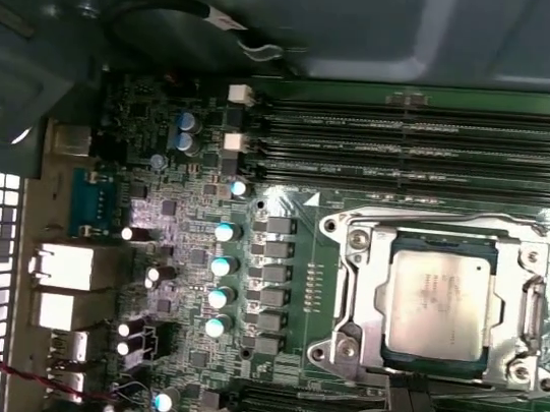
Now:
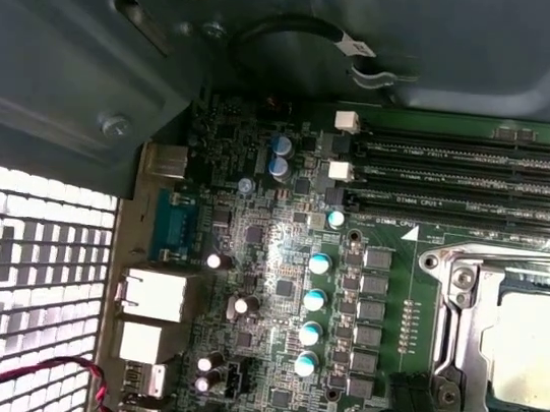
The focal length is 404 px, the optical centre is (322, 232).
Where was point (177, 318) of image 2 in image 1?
[88, 288]
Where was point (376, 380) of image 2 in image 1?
[284, 339]
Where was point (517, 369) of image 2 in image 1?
[409, 322]
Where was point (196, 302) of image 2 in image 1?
[116, 273]
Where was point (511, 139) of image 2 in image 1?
[404, 104]
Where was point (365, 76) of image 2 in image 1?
[250, 50]
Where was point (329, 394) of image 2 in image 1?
[243, 353]
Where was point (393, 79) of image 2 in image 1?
[279, 51]
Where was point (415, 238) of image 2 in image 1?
[316, 204]
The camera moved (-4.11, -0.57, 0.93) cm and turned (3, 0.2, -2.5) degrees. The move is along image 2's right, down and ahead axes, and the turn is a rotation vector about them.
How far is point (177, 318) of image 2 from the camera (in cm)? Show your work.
Same point in image 1: (88, 288)
Lens distortion: small
With the camera's turn undone = (88, 288) rotated by (-3, -0.2, 2.5) degrees = (82, 299)
Parallax in x = 82 − 177 = -95 px
Pixels from centre = 82 − 322 = -240 px
Depth = (focal length × move right − pixels from centre × move ahead) / parallax = (404 × (-4.11) − (-240) × 0.93) / (-95) = (-1660.44 − (-223.2)) / (-95) = -1437.24 / (-95) = 15.1 cm
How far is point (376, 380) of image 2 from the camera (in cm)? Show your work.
Same point in image 1: (284, 339)
Lens distortion: small
With the camera's turn undone = (284, 339) rotated by (-3, -0.2, 2.5) degrees = (277, 360)
Parallax in x = 277 − 376 = -99 px
Pixels from centre = 277 − 322 = -45 px
Depth = (focal length × move right − pixels from centre × move ahead) / parallax = (404 × (-4.11) − (-45) × 0.93) / (-99) = (-1660.44 − (-41.85)) / (-99) = -1618.59 / (-99) = 16.3 cm
